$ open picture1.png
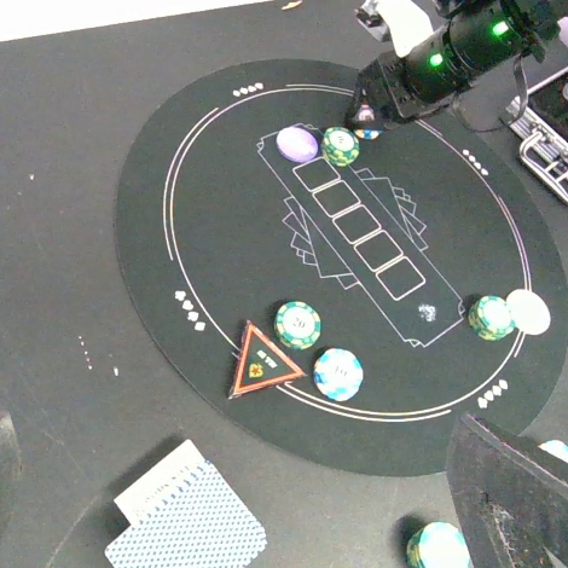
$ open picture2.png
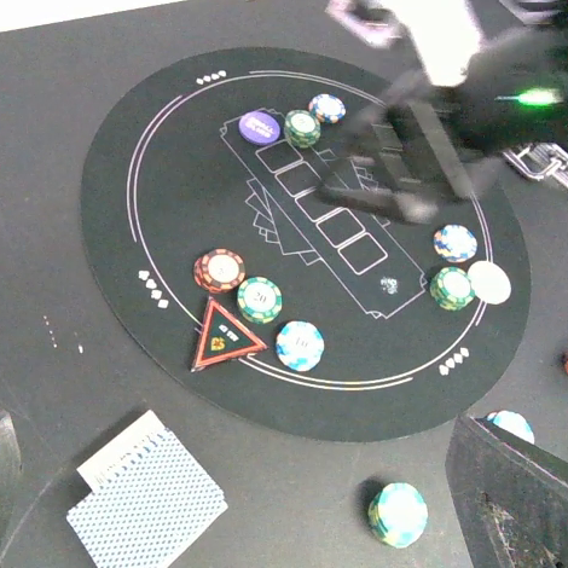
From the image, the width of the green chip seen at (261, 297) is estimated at 0.041 m.
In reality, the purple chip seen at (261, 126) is 0.046 m wide.
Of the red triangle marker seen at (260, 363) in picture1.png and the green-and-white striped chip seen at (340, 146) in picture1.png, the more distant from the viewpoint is the green-and-white striped chip.
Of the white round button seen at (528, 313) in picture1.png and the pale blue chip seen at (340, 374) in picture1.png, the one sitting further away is the white round button.
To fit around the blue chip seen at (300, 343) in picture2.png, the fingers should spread 0.042 m.
